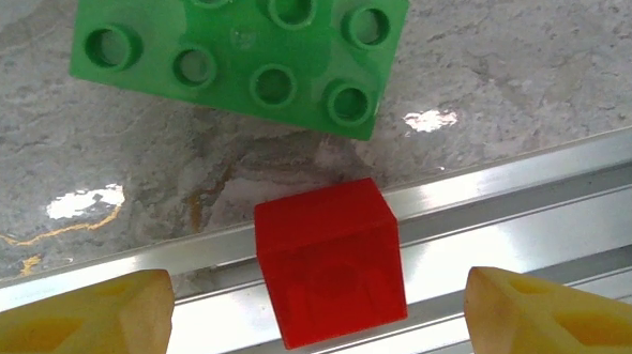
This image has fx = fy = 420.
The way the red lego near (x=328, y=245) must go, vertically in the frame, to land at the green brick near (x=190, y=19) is up.
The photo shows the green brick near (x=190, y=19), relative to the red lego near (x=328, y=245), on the left.
